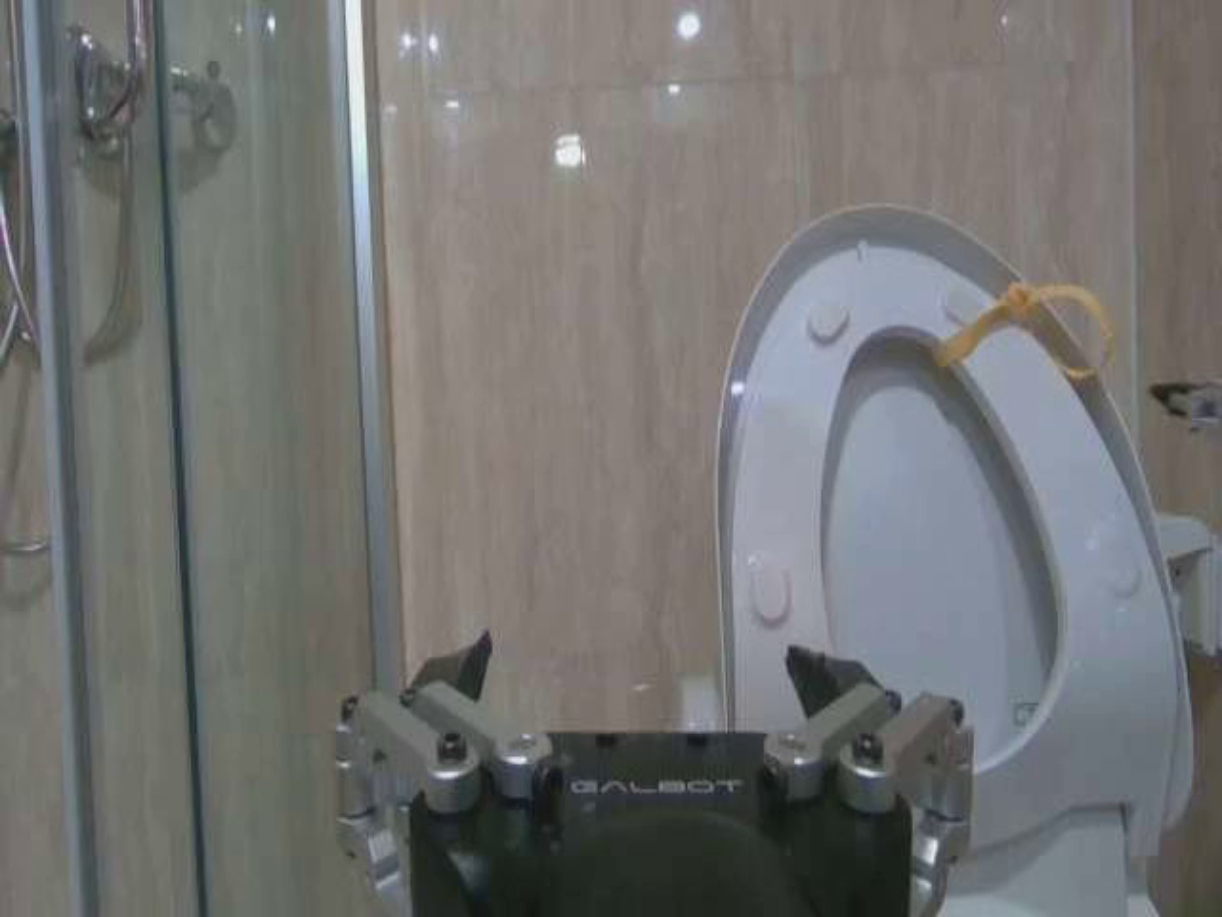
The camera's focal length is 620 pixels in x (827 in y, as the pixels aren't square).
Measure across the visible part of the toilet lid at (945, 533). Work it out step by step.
True size ≈ 36.8 cm
Edge pixels: (721, 544), (1152, 524)
Apparent size = √((1152 - 721)² + (544 - 524)²) = 431 px
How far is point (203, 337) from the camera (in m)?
0.539
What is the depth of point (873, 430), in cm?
61.2
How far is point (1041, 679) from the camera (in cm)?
55.5
